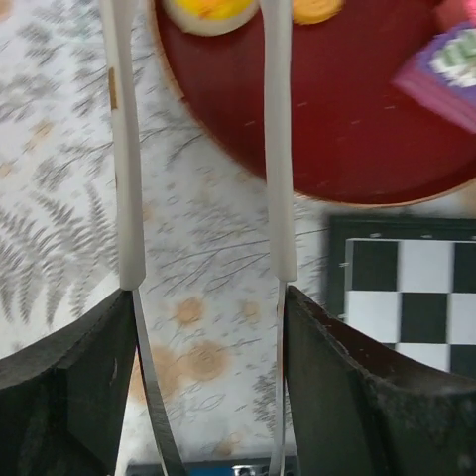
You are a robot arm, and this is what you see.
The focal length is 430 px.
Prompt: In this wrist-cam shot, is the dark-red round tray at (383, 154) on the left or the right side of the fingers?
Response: Should be right.

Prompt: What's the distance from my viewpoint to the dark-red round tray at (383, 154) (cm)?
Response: The dark-red round tray at (383, 154) sits about 30.9 cm away.

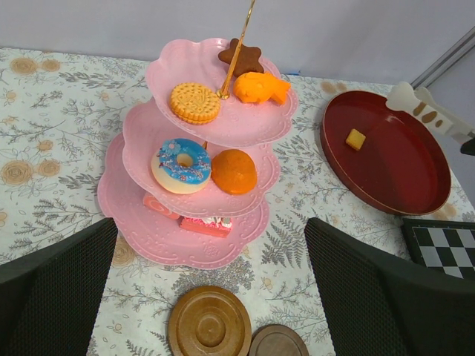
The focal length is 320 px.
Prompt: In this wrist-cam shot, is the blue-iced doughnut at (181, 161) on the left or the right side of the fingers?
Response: Should be left.

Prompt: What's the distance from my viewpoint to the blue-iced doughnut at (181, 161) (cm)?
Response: The blue-iced doughnut at (181, 161) sits about 36.5 cm away.

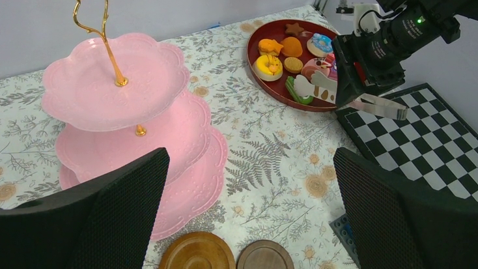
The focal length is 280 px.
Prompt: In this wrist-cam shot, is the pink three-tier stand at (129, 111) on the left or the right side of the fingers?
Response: Should be left.

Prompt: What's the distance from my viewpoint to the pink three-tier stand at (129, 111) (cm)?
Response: The pink three-tier stand at (129, 111) sits about 29.7 cm away.

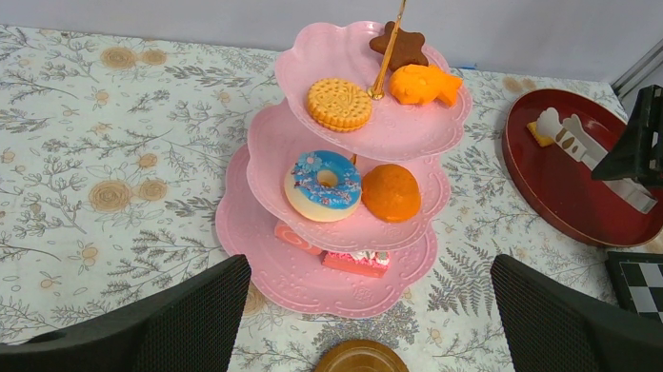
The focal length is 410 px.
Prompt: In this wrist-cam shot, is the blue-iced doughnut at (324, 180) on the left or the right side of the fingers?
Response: Should be left.

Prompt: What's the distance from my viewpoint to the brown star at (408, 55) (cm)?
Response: The brown star at (408, 55) sits about 34.0 cm away.

